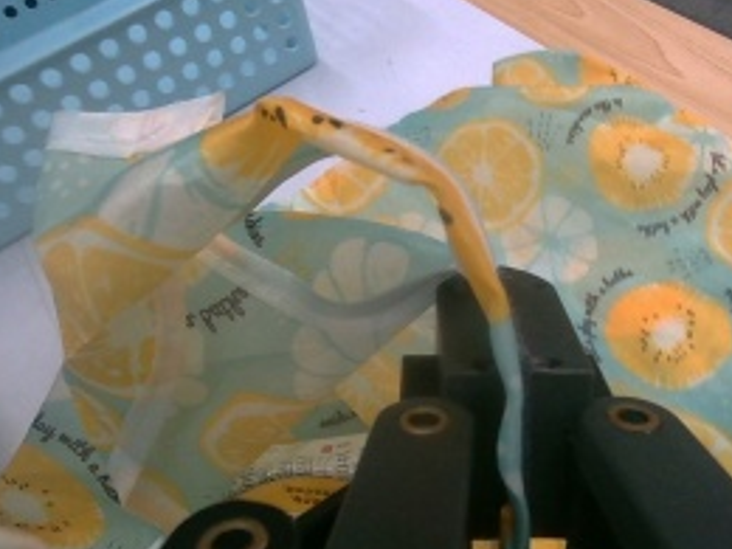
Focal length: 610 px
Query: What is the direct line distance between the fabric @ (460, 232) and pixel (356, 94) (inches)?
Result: Straight line: 11.6 inches.
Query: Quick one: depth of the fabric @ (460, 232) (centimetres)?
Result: Approximately 8.4 centimetres.
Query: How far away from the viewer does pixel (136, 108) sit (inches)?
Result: It's about 13.1 inches away.
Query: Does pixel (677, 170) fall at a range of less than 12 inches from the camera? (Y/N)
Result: Y
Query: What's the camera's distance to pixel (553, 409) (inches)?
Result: Close to 2.9 inches.
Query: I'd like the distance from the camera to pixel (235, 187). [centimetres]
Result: I'd say 11.8 centimetres.
